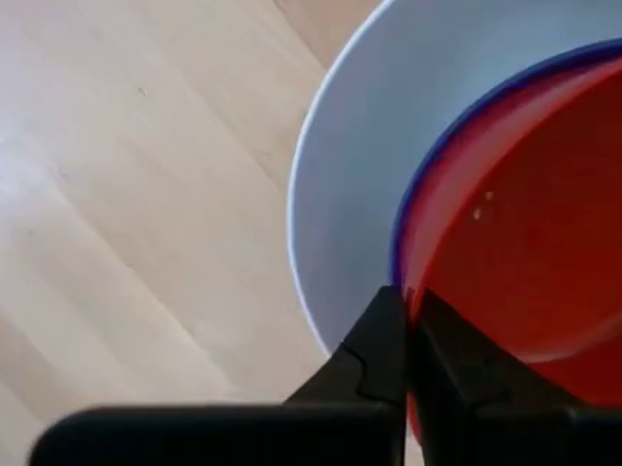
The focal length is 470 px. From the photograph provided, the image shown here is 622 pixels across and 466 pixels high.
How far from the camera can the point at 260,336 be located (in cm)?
22.9

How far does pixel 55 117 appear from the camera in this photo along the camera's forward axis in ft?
0.73

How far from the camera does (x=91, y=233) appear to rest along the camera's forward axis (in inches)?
9.47

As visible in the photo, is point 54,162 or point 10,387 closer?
point 54,162

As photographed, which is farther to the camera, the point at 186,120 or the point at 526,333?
the point at 186,120

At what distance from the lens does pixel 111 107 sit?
21.2cm

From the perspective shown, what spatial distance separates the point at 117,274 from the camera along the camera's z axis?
0.24 metres

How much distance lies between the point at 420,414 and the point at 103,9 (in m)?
0.20

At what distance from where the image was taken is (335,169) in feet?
0.56

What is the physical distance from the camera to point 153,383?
0.26 m

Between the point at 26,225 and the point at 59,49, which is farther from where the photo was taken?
the point at 26,225

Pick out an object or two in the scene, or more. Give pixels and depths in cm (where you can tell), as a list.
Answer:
- dark blue bowl [475,106]
- red bowl [585,202]: 12.9 cm

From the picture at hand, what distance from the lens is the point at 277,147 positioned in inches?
7.56

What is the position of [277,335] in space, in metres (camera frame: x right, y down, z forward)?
(-0.015, 0.049, 0.225)

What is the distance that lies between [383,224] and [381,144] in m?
0.03

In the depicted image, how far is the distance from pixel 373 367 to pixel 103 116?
0.19 metres

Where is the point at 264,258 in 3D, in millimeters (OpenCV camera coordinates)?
(-20, 12, 212)
